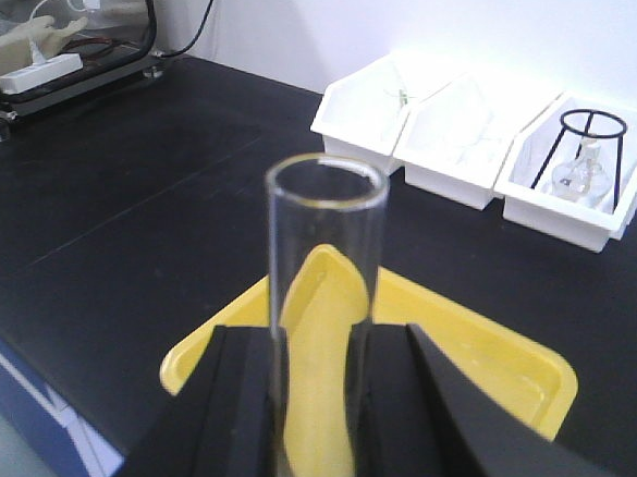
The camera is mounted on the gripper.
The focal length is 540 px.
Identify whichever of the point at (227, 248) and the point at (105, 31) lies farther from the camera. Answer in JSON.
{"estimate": "point at (105, 31)"}

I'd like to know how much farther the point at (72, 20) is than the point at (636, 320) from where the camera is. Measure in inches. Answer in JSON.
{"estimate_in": 18.9}

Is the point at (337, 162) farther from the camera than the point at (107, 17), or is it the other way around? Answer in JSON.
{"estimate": "point at (107, 17)"}

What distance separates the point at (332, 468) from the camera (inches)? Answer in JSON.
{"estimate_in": 4.3}

